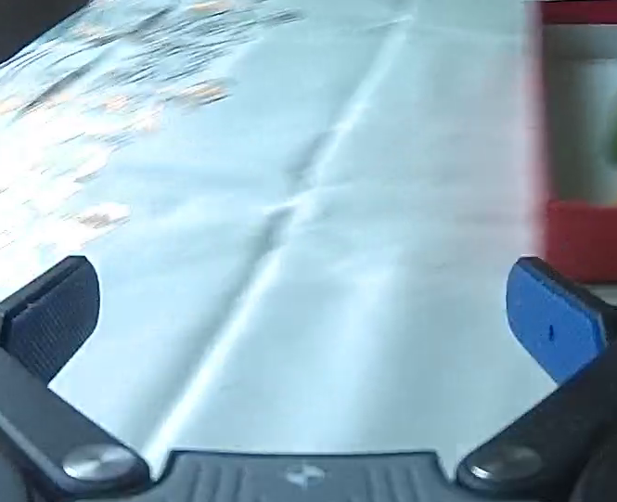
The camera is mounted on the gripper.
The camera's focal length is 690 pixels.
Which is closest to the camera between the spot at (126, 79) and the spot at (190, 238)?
the spot at (190, 238)

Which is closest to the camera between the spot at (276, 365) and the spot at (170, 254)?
the spot at (276, 365)

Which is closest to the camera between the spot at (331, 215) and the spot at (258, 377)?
the spot at (258, 377)

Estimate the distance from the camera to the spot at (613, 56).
0.341 metres

